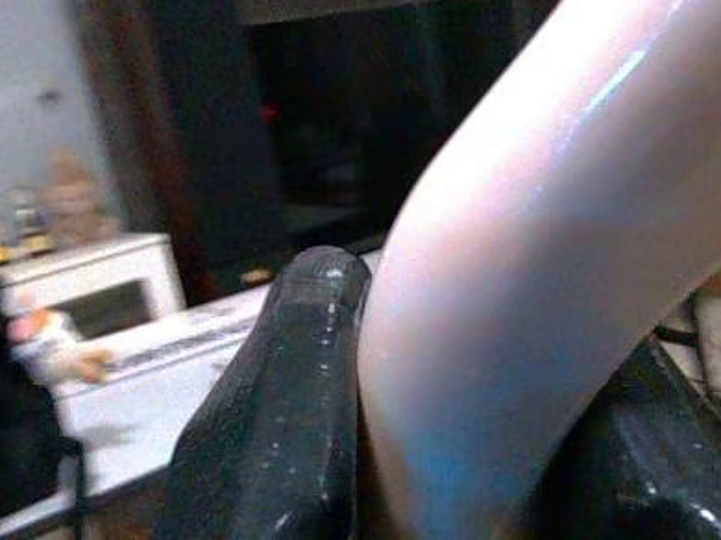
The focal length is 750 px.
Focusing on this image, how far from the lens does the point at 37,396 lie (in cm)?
87.4

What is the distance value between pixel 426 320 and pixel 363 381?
0.011 metres

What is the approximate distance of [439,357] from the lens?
0.210 ft

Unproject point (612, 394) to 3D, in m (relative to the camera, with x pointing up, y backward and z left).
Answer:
(-0.011, -0.069, -0.023)

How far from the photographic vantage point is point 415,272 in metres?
0.066

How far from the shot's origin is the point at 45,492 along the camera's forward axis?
847mm

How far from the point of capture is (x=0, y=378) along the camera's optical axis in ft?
2.682

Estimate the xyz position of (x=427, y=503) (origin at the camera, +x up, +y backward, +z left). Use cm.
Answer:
(-2.1, -6.9, -0.6)

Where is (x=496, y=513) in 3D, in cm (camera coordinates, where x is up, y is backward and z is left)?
(-2.1, -6.7, -1.2)

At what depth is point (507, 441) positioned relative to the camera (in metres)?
0.065

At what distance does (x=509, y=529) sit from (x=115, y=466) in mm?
951

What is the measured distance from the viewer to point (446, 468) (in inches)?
2.64

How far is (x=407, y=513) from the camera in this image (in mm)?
71

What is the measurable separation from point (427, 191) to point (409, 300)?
0.010 m

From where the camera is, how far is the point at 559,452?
0.067 meters
